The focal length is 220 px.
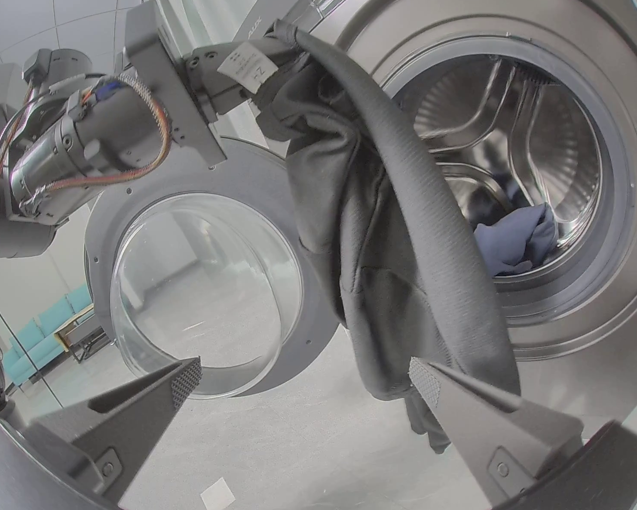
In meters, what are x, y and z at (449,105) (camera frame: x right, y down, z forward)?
(0.275, -0.301, 0.370)

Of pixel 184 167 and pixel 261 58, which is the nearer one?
pixel 261 58

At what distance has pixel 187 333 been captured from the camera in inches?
12.69

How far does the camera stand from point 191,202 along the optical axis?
0.887 ft

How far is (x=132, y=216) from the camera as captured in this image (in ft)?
0.834

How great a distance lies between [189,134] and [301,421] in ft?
2.204

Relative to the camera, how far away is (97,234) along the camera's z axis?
0.802 ft

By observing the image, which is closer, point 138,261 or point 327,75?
point 327,75

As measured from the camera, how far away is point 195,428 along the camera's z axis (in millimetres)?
575

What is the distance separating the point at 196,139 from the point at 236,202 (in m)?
0.184

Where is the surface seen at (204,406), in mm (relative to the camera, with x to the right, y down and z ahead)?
(-407, 561, 666)

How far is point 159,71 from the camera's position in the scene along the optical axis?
0.062 metres

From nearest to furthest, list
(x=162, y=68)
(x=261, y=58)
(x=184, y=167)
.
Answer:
(x=162, y=68)
(x=261, y=58)
(x=184, y=167)

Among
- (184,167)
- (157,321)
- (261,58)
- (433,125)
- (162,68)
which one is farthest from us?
(433,125)

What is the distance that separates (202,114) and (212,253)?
22.9 cm

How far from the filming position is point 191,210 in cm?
27.1

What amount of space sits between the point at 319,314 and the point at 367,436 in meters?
0.353

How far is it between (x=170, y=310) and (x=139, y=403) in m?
0.313

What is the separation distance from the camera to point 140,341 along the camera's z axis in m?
0.298

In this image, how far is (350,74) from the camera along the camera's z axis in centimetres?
8.7

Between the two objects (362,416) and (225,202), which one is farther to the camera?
(362,416)

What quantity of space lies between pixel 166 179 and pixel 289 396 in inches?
26.01

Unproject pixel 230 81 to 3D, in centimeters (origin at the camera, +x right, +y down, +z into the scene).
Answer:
(-4.4, -9.0, 9.2)
